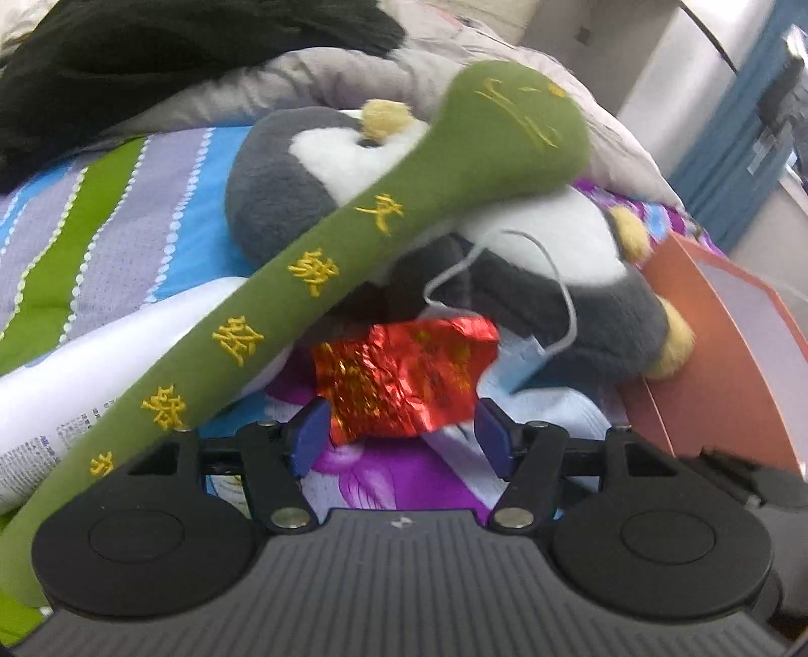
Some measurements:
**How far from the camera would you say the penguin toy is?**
185 millimeters

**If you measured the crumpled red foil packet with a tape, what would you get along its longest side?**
90 millimeters

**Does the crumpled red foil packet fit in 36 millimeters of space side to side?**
Nope

